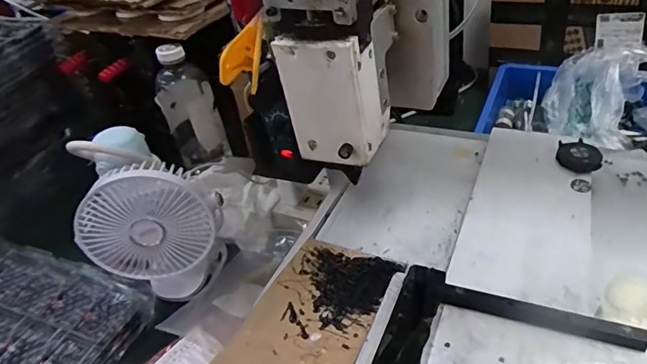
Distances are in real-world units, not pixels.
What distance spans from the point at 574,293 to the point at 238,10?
363mm

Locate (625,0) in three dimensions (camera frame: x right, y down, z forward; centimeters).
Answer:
(51.2, -30.8, 71.7)

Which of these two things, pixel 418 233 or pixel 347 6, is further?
pixel 418 233

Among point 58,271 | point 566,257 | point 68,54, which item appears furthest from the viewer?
point 68,54

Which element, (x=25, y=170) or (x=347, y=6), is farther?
(x=25, y=170)

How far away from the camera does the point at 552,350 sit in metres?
0.323

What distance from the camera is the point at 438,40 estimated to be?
1.245 ft

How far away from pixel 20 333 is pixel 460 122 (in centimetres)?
75.5

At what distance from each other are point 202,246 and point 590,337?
46.0cm

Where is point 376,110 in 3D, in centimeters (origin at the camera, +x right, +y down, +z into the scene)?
(4.0, -5.2, 33.4)

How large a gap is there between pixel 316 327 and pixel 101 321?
35.2 cm

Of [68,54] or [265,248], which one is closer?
[265,248]

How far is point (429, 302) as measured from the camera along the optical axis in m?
0.334

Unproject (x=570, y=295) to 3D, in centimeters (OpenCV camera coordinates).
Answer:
(20.9, 9.6, 37.5)

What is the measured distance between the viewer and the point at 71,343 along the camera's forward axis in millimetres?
618

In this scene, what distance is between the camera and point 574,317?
0.326 metres

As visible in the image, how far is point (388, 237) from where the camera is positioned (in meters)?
0.494

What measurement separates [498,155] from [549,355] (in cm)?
26.8

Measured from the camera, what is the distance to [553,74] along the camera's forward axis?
30.84 inches

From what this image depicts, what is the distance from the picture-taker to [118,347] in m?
0.615

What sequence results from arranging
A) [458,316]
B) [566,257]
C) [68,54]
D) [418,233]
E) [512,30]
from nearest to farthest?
1. [458,316]
2. [566,257]
3. [418,233]
4. [512,30]
5. [68,54]

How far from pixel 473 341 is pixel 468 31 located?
81.5 centimetres

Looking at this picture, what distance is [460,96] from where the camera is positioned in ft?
3.154
